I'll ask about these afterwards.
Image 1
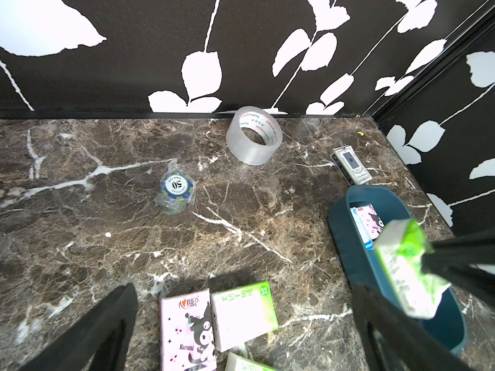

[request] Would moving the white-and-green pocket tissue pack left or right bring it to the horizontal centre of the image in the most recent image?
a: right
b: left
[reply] b
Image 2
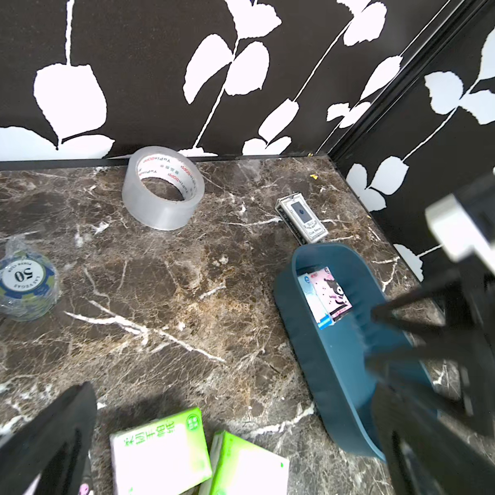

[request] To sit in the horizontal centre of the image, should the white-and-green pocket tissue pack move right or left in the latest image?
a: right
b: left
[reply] a
